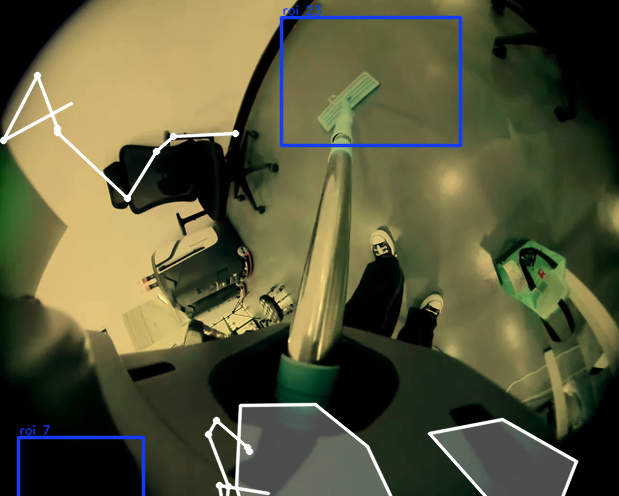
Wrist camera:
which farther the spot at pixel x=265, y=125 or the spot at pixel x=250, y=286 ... spot at pixel x=250, y=286
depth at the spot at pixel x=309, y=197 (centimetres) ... 89.2
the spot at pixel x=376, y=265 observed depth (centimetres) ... 62.3
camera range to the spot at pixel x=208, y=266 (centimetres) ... 141.3
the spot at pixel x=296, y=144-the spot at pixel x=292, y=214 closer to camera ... spot at pixel x=296, y=144
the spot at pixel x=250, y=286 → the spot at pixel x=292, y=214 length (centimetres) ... 159.0
